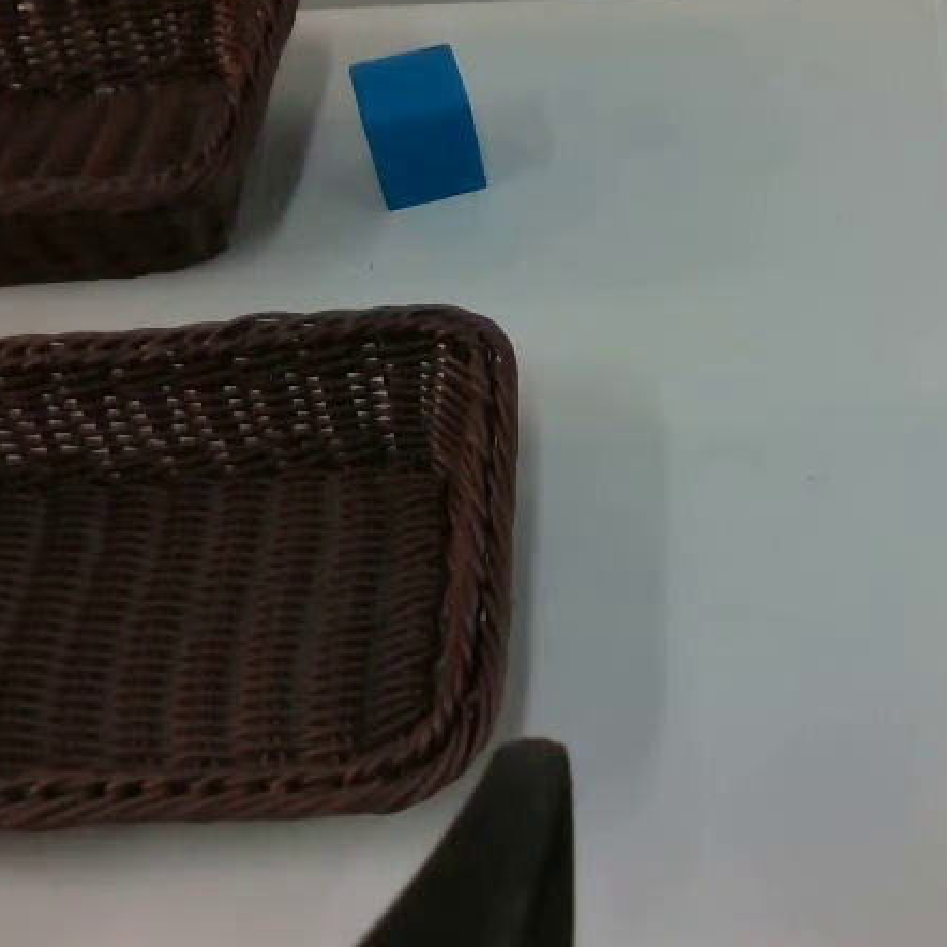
the blue cube width, estimated: 4.9 cm
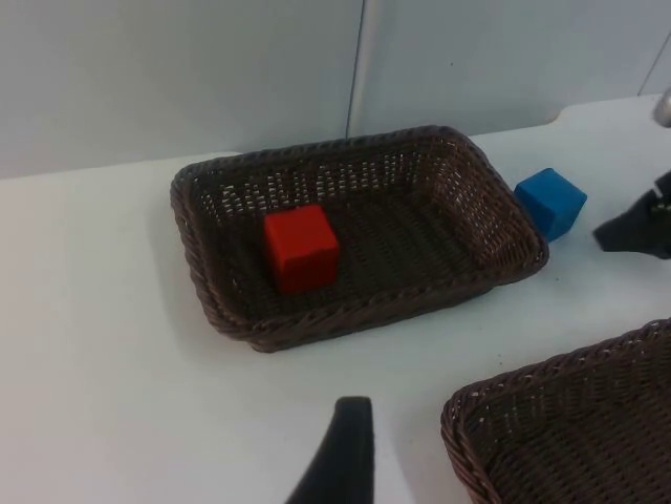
the red cube at (300,246) width, estimated: 5.6 cm
